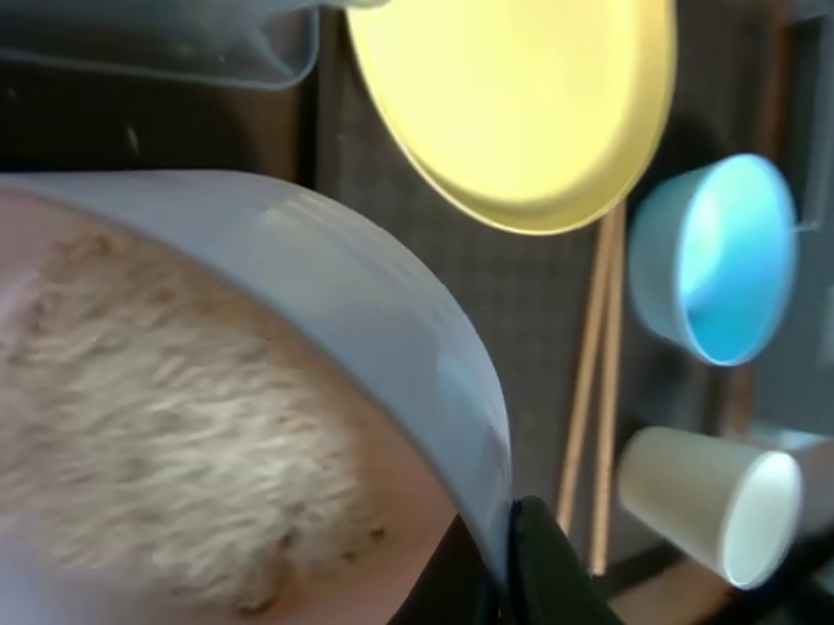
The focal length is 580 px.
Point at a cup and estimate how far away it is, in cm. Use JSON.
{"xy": [712, 489], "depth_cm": 30.5}
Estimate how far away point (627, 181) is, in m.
0.301
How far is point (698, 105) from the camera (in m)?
0.362
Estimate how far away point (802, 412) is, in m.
0.420
